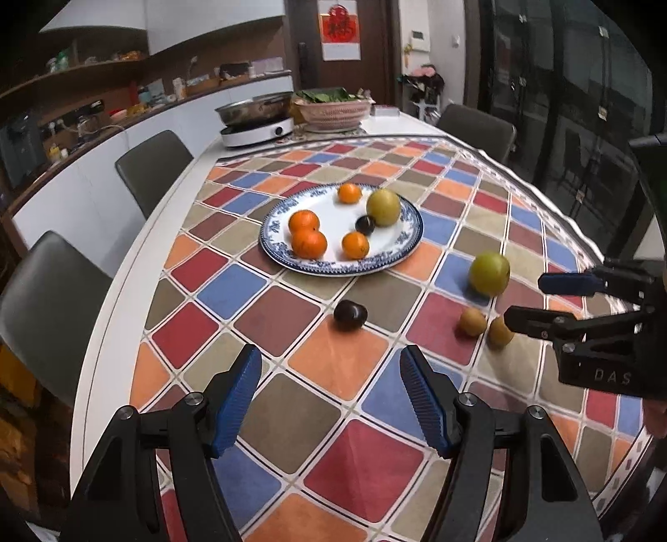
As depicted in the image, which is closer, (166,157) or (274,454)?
(274,454)

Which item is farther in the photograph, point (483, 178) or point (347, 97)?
point (347, 97)

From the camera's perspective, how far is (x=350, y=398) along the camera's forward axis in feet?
0.62

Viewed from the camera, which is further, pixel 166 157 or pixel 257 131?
pixel 166 157

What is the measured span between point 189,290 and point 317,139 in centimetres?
58.7

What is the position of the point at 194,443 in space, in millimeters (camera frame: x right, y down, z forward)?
(-40, 46, 56)

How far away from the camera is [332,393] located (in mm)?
195

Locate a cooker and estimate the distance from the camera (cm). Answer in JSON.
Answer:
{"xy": [257, 121], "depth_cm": 63.9}

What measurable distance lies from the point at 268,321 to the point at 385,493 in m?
0.19

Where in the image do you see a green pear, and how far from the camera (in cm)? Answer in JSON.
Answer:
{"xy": [384, 207], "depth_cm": 31.2}

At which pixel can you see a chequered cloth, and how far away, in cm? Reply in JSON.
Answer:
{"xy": [334, 367], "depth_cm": 21.1}

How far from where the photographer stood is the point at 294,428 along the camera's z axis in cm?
17.6

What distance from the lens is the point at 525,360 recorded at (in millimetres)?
189

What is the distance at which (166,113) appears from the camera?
3.766 feet

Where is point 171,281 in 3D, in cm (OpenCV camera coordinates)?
(-21.5, -0.3, 30.0)

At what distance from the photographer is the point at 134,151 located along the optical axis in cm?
57.8

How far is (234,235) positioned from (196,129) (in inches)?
69.33

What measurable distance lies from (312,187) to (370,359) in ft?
1.00

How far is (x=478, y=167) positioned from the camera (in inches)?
19.70

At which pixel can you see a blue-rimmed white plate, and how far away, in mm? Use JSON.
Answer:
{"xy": [409, 246], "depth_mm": 288}

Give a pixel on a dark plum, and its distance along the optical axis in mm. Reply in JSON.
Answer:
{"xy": [365, 225], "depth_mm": 312}

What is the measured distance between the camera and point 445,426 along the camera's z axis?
0.07 meters
